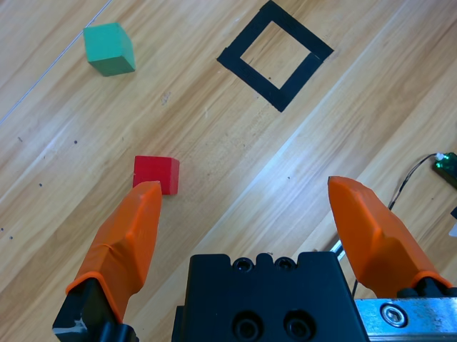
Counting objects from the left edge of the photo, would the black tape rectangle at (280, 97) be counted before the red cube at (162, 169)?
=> no
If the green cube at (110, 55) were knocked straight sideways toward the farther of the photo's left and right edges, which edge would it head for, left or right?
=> right
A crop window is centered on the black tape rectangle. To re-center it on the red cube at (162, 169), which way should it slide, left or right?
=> left
